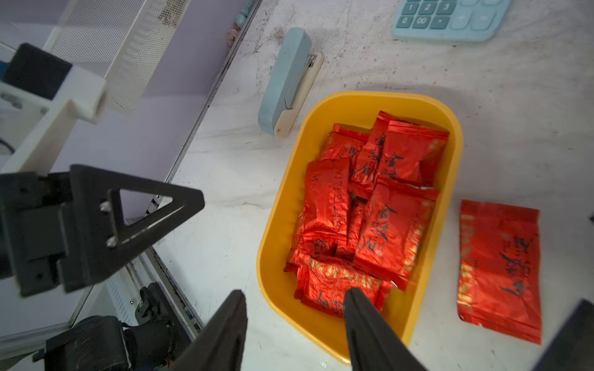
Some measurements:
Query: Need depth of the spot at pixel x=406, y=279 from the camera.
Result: roughly 207 millimetres
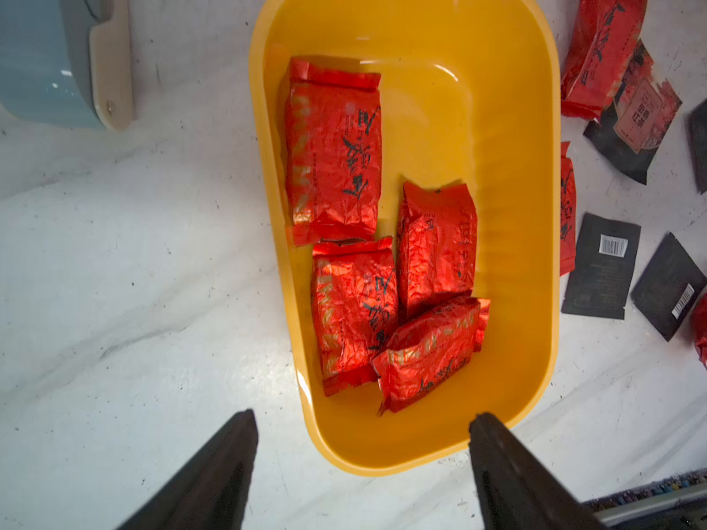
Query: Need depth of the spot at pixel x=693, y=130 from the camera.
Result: roughly 273 millimetres
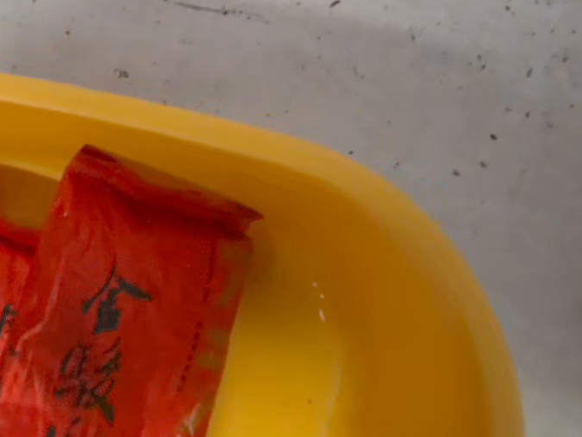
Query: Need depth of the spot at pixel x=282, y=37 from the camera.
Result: roughly 184 millimetres
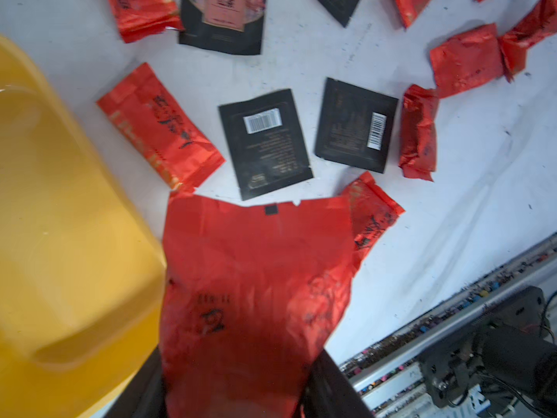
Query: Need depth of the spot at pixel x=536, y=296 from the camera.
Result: roughly 407 millimetres
